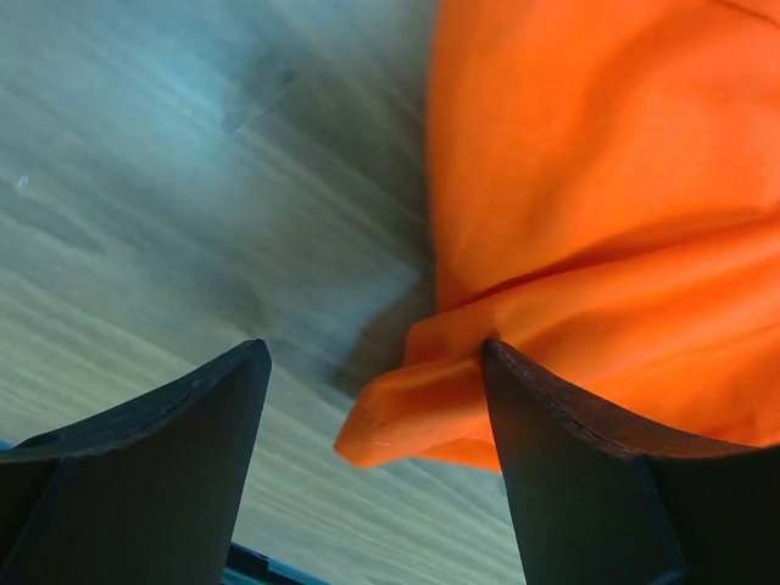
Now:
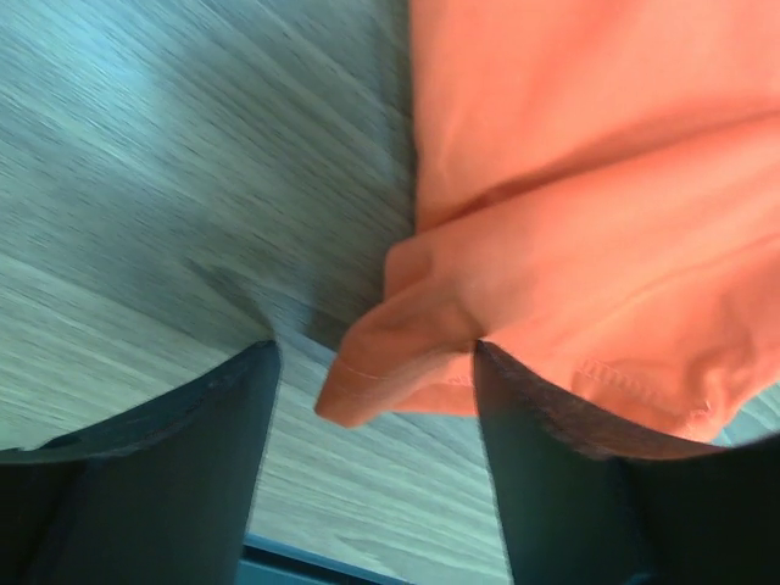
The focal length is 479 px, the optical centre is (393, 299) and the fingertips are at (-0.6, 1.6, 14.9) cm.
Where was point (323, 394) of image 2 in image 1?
[342, 435]
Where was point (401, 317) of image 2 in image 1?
[421, 378]
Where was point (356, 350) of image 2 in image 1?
[375, 400]
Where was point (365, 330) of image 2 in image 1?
[384, 386]
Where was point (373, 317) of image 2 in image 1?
[393, 376]
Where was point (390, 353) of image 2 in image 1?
[409, 406]
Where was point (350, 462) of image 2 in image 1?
[378, 507]
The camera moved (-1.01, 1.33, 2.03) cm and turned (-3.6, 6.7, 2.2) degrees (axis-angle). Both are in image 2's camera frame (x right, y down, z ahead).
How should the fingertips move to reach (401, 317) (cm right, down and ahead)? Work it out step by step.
In image 1: (421, 378)
Lens distortion: small
Without the rotation = (421, 378) rotated by (3.6, -6.7, -2.2) degrees = (367, 347)
Parallax in x = 367 − 401 = -34 px
Pixels from centre = 367 − 393 = -26 px
Depth = (focal length × move right − pixels from centre × move ahead) / parallax = (479 × (-1.01) − (-26) × 2.03) / (-34) = (-483.79 − (-52.78)) / (-34) = -431.01 / (-34) = 12.7 cm
Right of the camera = (x − centre x) × depth / focal length = (401 − 393) × 12.7 / 479 = 0.2 cm
Down from the camera = (y − centre y) × depth / focal length = (317 − 299) × 12.7 / 479 = 0.5 cm
Offset = (right, down, depth) − fingertips = (0.2, 0.5, 12.7) − (-0.6, 1.6, 14.9) = (0.8, -1.1, -2.2) cm
If I closed now, would that point be between the fingertips? no
